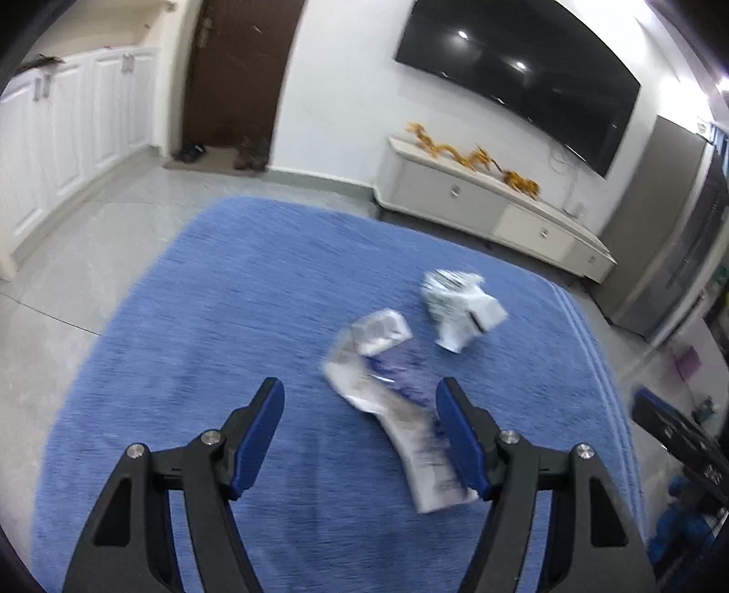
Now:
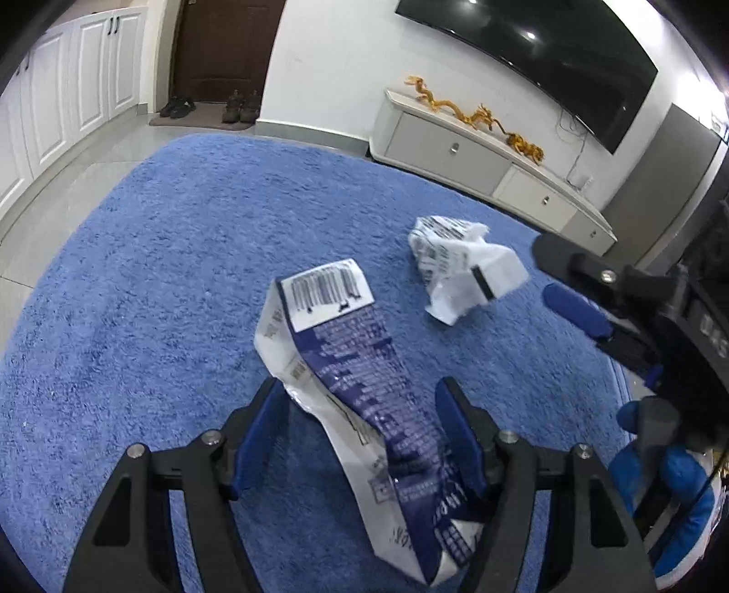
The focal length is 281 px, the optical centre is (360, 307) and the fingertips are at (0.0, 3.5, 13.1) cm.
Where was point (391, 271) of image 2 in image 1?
[410, 316]
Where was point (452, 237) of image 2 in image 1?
[455, 287]
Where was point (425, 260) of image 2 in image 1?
[435, 307]
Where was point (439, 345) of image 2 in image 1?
[448, 367]
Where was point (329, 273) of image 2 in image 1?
[378, 319]
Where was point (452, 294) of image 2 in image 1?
[455, 330]
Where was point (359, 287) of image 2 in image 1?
[399, 327]
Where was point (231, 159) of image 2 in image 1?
[275, 223]
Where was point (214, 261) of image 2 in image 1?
[282, 311]
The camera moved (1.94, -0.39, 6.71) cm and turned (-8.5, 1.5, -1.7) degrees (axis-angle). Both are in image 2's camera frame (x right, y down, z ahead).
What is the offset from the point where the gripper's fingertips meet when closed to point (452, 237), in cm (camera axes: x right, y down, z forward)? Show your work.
Same point in image 1: (455, 287)
Lens distortion: too large to triangulate
Depth by eye ≈ 18.9 cm
Right of the camera ≈ 6.6 cm
Down from the camera ≈ -5.0 cm
From the fingertips = (right, down, depth) - fingertips = (6.6, -5.0, 18.9) - (0.0, 3.5, 13.1) = (6.6, -8.5, 5.8) cm
Would the fingertips close on that exact spot? no
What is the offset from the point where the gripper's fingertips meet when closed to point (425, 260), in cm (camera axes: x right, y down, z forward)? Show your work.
Same point in image 1: (435, 307)
Lens distortion: small
Without the rotation = (435, 307) rotated by (8.5, -1.5, 1.7) degrees = (428, 267)
Parallax in y = 267 - 260 = 7 px, too small to triangulate
Depth by eye ≈ 16.7 cm
Right of the camera = (x - centre x) · depth / focal length = (425 - 360) · 16.7 / 281 = 3.9 cm
Down from the camera = (y - centre y) · depth / focal length = (260 - 307) · 16.7 / 281 = -2.8 cm
From the fingertips = (right, down, depth) - fingertips = (3.9, -2.8, 16.7) - (0.0, 3.5, 13.1) = (3.9, -6.3, 3.6) cm
Would the fingertips close on that exact spot? no
